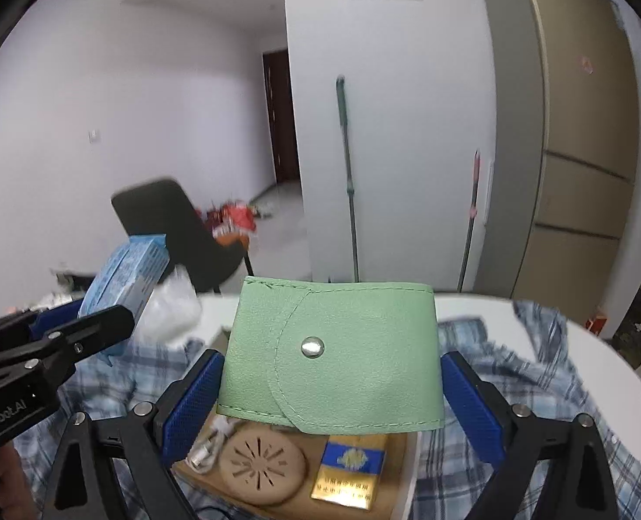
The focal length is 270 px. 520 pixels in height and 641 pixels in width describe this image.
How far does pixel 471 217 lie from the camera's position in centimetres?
86.1

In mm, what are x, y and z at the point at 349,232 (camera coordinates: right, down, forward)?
(149, -141, 1370)

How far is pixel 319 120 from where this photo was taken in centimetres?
112.6

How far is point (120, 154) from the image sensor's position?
135.8cm

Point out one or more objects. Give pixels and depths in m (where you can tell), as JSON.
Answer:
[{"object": "disc", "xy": [263, 466], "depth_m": 0.182}, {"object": "white round table", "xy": [615, 378]}, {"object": "blue-and-gold pack", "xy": [351, 474], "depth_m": 0.168}, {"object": "tissue pack", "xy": [126, 282], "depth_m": 0.122}, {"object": "green snap pouch", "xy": [331, 357], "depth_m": 0.103}]

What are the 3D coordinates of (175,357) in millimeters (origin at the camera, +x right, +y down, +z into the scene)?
(-185, 121, 290)

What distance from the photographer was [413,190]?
1189 mm

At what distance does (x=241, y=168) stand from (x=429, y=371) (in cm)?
334.2

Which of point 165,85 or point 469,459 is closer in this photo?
point 469,459

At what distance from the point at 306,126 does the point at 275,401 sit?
125.9 centimetres

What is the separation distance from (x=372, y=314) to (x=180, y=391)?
8.3 centimetres

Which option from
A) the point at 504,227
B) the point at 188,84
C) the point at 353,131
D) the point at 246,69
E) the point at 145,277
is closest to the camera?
the point at 145,277

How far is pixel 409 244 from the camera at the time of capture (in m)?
1.327

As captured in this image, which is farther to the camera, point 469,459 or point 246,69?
point 246,69

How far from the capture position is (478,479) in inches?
5.81

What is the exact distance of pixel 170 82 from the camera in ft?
5.411

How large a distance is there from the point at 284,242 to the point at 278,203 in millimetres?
1163

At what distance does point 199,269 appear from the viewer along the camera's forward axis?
0.985 m
